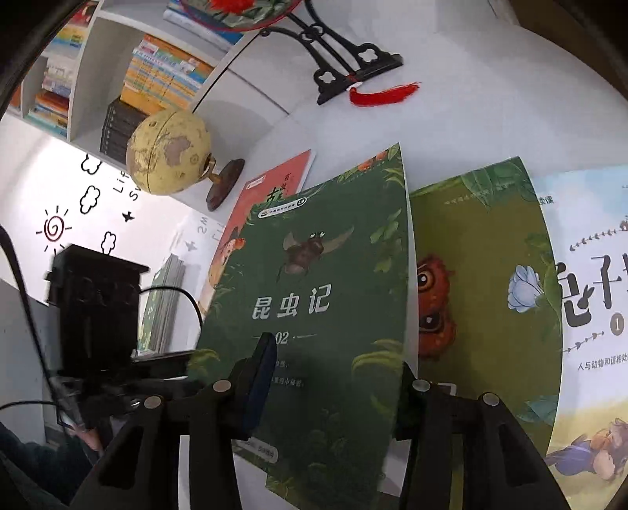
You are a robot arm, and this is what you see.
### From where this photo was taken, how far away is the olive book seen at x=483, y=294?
3.6 in

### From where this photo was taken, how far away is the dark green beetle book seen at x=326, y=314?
4.7 in

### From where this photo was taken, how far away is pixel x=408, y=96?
7.4 in

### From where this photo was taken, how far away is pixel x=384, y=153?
6.3 in

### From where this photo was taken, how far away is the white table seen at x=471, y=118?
5.1 in

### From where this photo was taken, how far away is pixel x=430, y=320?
4.3 in

